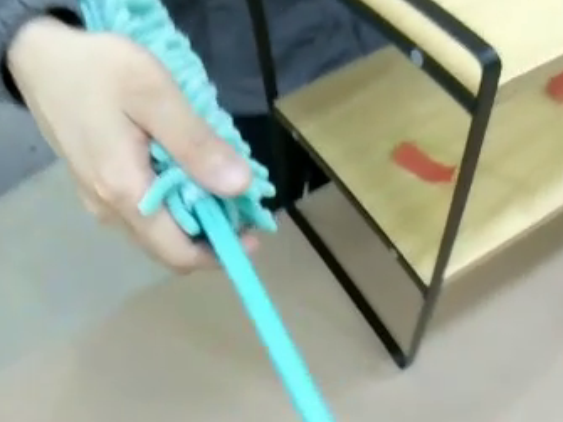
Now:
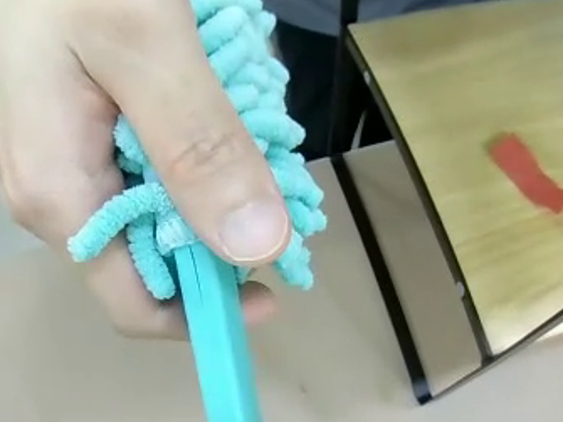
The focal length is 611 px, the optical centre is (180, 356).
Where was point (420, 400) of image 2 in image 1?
[399, 365]
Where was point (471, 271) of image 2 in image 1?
[398, 239]
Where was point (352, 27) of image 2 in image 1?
[276, 103]
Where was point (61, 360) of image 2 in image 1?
[113, 409]
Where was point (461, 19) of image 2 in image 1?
[351, 73]
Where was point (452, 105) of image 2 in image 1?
[358, 134]
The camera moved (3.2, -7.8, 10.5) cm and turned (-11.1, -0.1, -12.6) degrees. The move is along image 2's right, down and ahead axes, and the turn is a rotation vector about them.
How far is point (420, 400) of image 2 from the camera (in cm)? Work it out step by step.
Same point in image 1: (399, 365)
Lens distortion: too large to triangulate
Depth: about 40.6 cm
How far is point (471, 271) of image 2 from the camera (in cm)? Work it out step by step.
Same point in image 1: (398, 239)
Lens distortion: too large to triangulate
Depth: about 26.3 cm
